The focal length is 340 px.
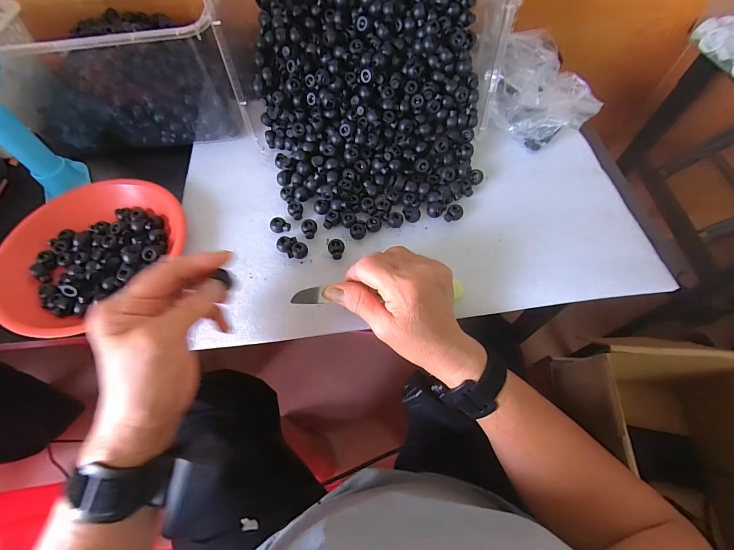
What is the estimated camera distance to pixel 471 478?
0.500 meters

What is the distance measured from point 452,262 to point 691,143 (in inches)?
24.75

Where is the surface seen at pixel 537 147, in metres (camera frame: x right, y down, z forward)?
(0.218, -0.164, 0.433)

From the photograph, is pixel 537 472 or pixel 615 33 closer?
pixel 537 472

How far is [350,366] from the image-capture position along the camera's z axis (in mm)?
973

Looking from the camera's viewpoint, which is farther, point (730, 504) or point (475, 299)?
point (730, 504)

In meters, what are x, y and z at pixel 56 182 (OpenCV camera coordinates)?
(-0.384, -0.114, 0.420)

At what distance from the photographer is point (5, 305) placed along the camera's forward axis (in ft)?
1.081

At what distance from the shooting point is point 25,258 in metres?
0.366

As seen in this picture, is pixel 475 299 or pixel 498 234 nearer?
pixel 475 299

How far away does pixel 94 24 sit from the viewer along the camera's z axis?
0.498m

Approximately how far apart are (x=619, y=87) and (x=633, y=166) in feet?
0.553

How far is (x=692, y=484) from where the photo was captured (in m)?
0.497

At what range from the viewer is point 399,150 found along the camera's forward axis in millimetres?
406

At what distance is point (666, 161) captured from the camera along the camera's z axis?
678 millimetres

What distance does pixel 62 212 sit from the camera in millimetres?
397

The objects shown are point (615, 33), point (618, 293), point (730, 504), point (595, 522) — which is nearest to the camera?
point (595, 522)

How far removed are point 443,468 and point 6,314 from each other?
0.562 metres

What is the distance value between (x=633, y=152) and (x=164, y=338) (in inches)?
36.72

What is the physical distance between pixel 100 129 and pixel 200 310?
1.168 ft

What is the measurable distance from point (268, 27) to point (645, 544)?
608 mm

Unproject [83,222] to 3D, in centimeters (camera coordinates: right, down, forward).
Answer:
(-33.6, -6.3, 40.3)

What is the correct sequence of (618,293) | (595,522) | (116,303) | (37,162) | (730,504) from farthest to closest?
(730,504)
(37,162)
(618,293)
(595,522)
(116,303)
